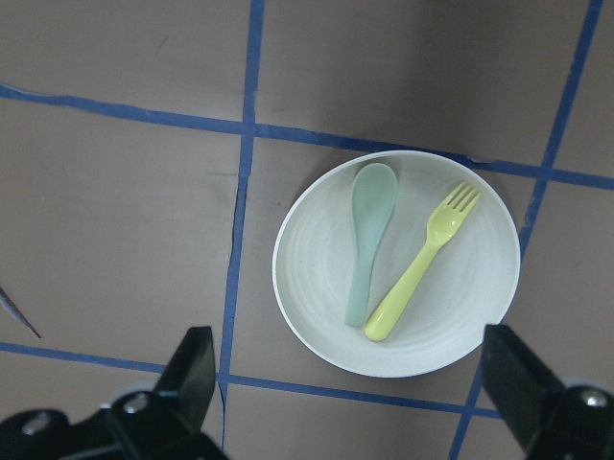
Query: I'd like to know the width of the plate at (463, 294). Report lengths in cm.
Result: 19.9 centimetres.
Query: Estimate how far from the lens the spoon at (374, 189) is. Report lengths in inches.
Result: 14.4 inches.
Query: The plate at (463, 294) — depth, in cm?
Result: 39.6 centimetres.
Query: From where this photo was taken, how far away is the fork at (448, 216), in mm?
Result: 363 millimetres.
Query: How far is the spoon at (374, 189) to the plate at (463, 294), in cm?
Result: 12.6 centimetres.
